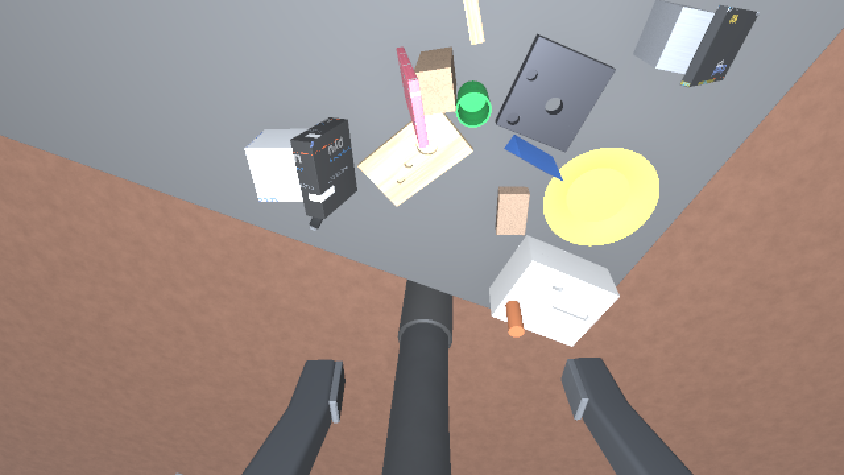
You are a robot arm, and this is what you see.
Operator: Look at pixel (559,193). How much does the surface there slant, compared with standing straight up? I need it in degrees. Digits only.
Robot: 68
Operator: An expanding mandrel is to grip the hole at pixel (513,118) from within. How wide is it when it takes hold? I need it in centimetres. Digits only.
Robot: 1.5
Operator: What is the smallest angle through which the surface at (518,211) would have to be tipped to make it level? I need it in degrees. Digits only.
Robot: 0
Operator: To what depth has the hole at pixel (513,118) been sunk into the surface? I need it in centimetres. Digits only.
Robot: 1.1
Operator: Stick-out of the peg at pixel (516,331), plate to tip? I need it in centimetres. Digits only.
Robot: 4.9
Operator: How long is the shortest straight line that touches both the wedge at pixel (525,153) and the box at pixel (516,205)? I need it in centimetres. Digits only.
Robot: 2.8
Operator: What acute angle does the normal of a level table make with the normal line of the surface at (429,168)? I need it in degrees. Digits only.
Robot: 0
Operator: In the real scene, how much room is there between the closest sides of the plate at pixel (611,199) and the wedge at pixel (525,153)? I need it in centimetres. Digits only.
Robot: 1.0
